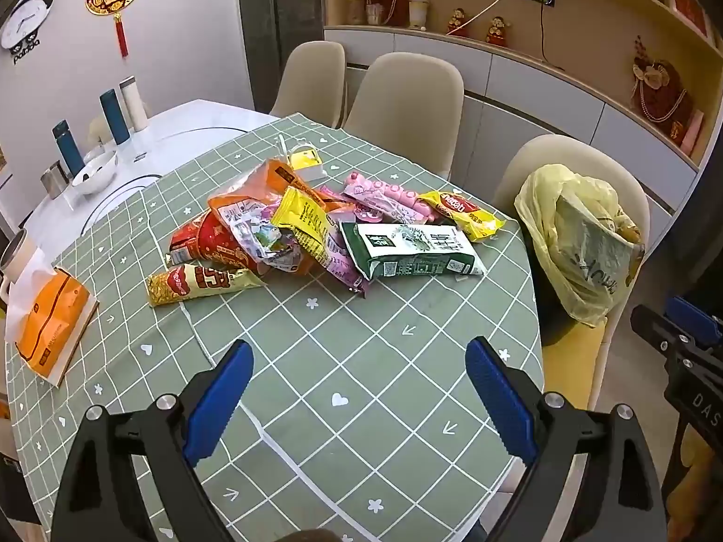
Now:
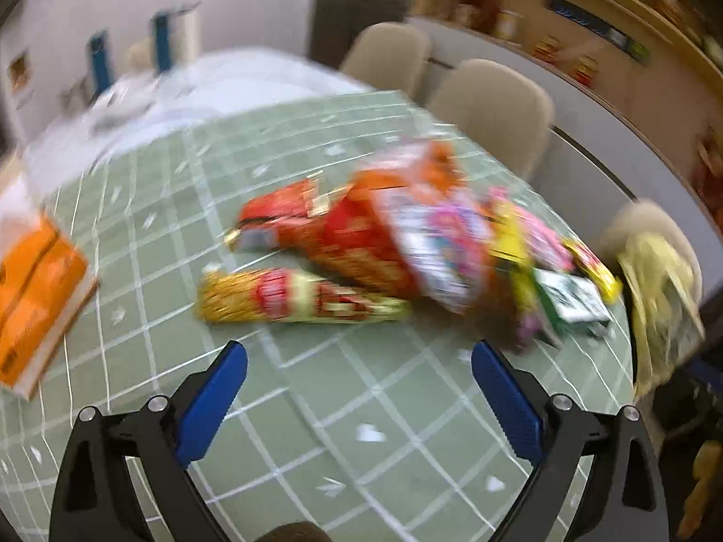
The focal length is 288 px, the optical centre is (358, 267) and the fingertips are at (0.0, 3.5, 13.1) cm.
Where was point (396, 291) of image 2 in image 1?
[247, 264]
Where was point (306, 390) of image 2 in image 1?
[206, 336]
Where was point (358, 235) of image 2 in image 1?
[219, 237]
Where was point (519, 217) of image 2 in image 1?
[366, 190]
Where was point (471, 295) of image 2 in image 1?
[293, 257]
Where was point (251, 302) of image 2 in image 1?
[167, 286]
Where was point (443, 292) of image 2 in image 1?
[263, 258]
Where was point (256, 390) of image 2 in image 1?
[180, 341]
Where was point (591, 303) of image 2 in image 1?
[439, 242]
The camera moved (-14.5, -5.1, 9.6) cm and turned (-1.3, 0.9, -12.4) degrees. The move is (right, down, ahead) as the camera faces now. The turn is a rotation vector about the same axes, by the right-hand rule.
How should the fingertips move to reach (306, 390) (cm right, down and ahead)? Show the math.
Same point in image 1: (206, 336)
Lens distortion: too large to triangulate
Depth by eye ≈ 17.8 cm
Right of the camera ≈ -3.5 cm
Down from the camera ≈ 8.3 cm
From the fingertips = (right, down, depth) − fingertips = (-3.5, 8.3, 17.8) − (0.0, 3.5, 13.1) = (-3.5, 4.8, 4.7) cm
Would the fingertips close on that exact spot? no
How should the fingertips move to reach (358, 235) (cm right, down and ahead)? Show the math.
Same point in image 1: (219, 237)
Lens distortion: too large to triangulate
Depth by eye ≈ 18.6 cm
Right of the camera = (x − centre x) × depth / focal length = (358 − 358) × 18.6 / 288 = 0.0 cm
Down from the camera = (y − centre y) × depth / focal length = (235 − 267) × 18.6 / 288 = -2.1 cm
From the fingertips = (right, down, depth) − fingertips = (0.0, -2.1, 18.6) − (0.0, 3.5, 13.1) = (0.0, -5.6, 5.5) cm
Would the fingertips close on that exact spot? no
